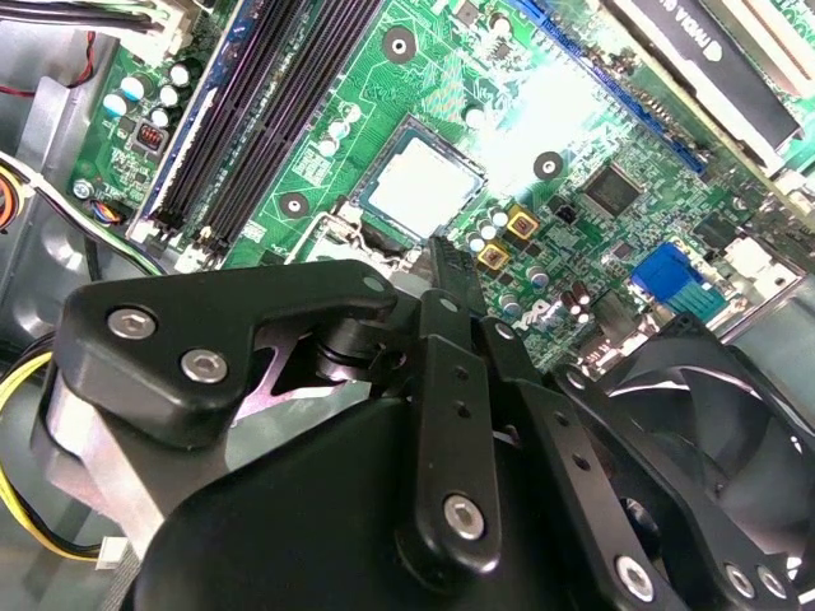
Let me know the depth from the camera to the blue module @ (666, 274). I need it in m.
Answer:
Depth: 0.217 meters.
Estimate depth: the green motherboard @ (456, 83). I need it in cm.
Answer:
Roughly 18.7 centimeters from the viewpoint.
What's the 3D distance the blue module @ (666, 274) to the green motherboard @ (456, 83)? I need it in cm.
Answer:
Estimated: 12.0 centimeters.
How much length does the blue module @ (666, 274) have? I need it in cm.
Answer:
Somewhere around 3.7 centimeters.
